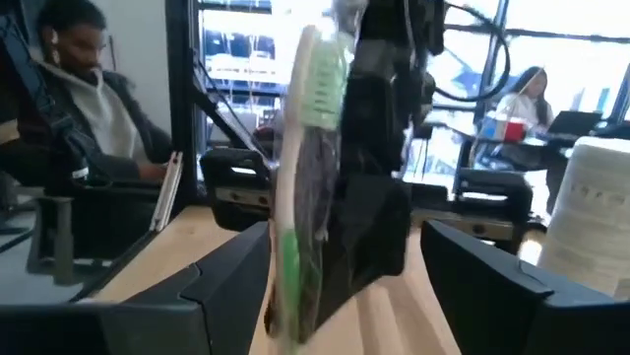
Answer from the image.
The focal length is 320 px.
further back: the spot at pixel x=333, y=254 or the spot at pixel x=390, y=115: the spot at pixel x=390, y=115
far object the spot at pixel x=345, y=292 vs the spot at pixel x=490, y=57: the spot at pixel x=490, y=57
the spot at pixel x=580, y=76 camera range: 327.5 centimetres
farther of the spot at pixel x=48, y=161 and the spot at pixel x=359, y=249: the spot at pixel x=48, y=161
